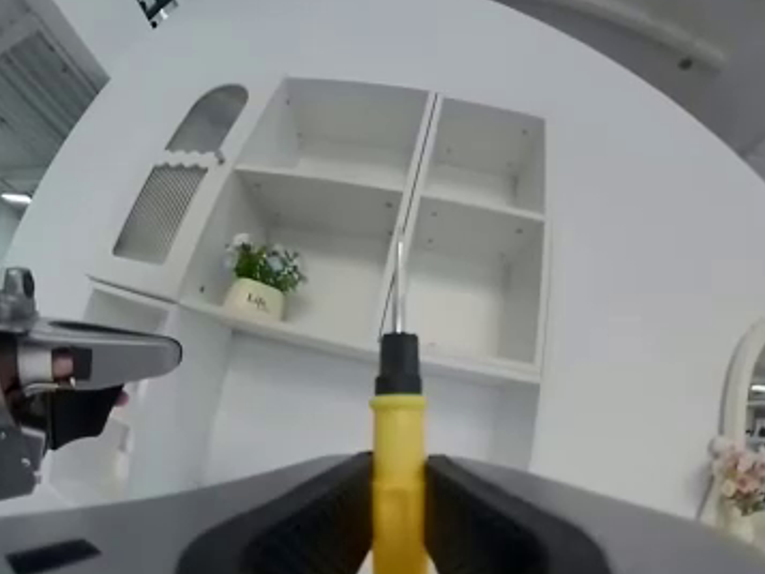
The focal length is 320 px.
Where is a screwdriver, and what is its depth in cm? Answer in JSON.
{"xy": [399, 540], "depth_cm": 9.7}
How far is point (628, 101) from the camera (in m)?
1.09
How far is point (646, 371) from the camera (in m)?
0.76
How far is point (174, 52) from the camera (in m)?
1.14
